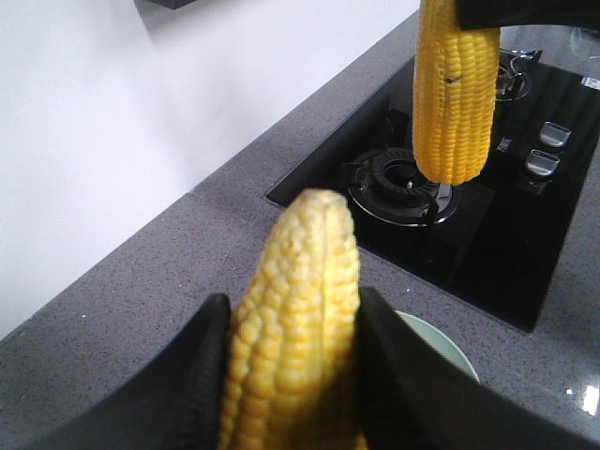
Which is further off, the surface at 597,20 or the surface at 573,178?
=> The surface at 573,178.
Tell me if the surface at 254,77 is beyond 200 cm from the camera. (Y/N)
=> N.
Find the distance between the surface at 249,272 and the camera.
=> 60.3 cm.
Quick check: how far is the surface at 573,178 from the surface at 249,272?
=> 54.2 cm.
how far the surface at 577,54 from the surface at 597,20
=> 97.7 cm.
I need the depth offset of the surface at 158,217 relative to the surface at 477,352, please.
=> 13.1 cm.
For this image, determine the depth of the surface at 577,54.
=> 104.5 cm.
